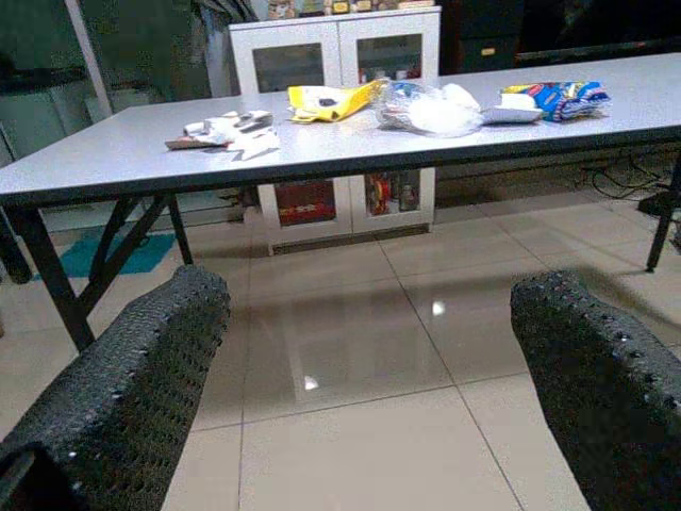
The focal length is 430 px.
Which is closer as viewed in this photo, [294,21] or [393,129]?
[393,129]

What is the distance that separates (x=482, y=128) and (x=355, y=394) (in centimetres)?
75.2

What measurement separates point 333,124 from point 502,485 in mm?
795

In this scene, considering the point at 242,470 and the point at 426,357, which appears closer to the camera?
the point at 242,470

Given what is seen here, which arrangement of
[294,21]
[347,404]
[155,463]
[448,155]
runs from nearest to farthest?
[155,463]
[448,155]
[347,404]
[294,21]

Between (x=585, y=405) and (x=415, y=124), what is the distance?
1.989 ft

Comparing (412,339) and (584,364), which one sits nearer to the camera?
(584,364)

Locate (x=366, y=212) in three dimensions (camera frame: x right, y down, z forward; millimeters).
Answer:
(111, -139, 1752)

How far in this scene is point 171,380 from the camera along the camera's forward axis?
0.239ft

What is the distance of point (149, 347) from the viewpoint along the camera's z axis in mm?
67

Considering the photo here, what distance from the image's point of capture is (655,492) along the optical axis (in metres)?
0.065

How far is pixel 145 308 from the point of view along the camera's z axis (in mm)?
76

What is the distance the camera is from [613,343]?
6.8cm

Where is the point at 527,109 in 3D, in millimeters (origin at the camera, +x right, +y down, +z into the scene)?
(281, -205, 643)

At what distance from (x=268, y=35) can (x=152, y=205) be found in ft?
2.385

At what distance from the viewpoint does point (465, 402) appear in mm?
1067

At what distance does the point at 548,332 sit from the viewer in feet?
0.278

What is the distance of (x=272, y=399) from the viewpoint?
1.119 m

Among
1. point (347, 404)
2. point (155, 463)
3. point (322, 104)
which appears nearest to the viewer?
point (155, 463)

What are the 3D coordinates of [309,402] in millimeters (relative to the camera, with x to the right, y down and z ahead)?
(-77, 402, 1105)

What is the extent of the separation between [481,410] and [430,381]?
146 millimetres

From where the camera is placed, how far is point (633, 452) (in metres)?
0.065

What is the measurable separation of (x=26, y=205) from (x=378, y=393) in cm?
86.6
